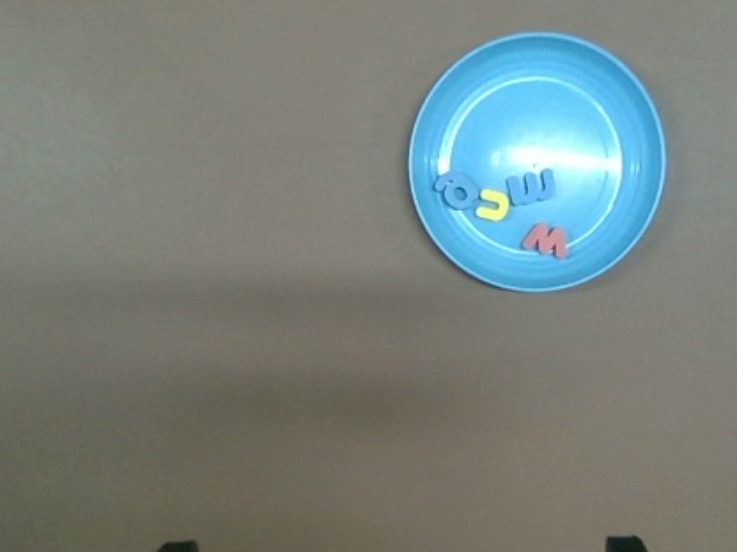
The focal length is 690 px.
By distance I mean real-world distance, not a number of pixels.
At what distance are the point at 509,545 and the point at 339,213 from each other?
0.319m

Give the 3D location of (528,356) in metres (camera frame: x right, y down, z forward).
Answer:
(0.133, 0.067, 0.556)

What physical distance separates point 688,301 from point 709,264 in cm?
3.4

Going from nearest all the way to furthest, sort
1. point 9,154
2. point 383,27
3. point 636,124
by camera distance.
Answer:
point 636,124, point 383,27, point 9,154

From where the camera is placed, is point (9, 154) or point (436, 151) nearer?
point (436, 151)

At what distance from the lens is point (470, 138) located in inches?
21.44

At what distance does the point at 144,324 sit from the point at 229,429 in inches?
4.53

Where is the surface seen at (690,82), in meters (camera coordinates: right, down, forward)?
(0.252, -0.153, 0.516)

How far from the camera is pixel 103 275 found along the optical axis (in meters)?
0.611

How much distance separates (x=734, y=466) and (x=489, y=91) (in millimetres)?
369

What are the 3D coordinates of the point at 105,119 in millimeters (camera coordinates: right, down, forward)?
(-216, -129, 599)

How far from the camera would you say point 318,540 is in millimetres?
602

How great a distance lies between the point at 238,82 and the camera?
0.578 meters

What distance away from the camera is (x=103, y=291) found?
2.010ft

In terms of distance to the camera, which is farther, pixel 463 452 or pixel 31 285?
pixel 31 285

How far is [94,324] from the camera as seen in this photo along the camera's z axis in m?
0.617

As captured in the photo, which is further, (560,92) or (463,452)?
(463,452)

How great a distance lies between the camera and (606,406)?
548mm

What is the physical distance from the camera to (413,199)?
1.768 feet

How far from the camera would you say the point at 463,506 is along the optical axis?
577 millimetres

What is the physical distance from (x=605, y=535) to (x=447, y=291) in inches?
9.81

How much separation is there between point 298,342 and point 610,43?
1.149 ft

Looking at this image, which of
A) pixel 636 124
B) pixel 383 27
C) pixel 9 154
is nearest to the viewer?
pixel 636 124
